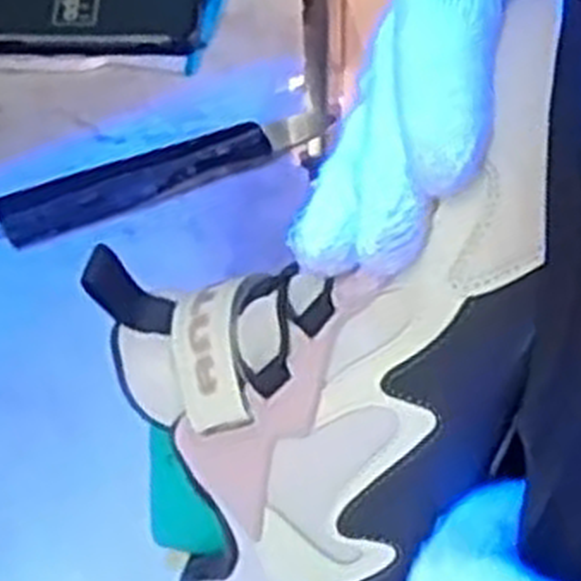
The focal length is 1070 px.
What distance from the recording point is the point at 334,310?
29.6 centimetres

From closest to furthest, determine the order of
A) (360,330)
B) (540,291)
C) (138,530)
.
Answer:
(540,291), (360,330), (138,530)

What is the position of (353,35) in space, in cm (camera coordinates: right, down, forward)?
(4.3, -17.0, 73.7)

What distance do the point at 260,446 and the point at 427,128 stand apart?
11.7 centimetres

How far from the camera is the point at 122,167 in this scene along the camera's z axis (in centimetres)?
52.2

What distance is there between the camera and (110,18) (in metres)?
0.599

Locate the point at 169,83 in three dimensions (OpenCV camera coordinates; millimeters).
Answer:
(-63, -108, 585)

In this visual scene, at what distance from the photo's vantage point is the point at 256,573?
0.344 m

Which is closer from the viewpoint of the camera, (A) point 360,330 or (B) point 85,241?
(A) point 360,330

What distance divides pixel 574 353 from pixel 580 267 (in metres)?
0.025

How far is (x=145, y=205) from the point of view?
519 mm

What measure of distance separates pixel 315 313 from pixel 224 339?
35 mm

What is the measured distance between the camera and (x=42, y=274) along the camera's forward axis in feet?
1.633

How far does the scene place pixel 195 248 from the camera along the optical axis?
19.59 inches

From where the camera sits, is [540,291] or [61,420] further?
[61,420]

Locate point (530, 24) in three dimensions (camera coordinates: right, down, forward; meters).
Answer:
(0.057, -0.063, 0.259)

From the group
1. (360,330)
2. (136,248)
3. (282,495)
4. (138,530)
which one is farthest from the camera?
(136,248)

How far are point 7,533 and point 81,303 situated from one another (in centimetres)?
11.6

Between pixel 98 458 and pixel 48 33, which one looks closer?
pixel 98 458

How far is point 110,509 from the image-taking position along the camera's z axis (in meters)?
0.410

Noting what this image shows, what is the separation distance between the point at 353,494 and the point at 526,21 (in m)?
0.139

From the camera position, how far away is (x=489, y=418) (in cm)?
29.2

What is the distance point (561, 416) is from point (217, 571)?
140 millimetres
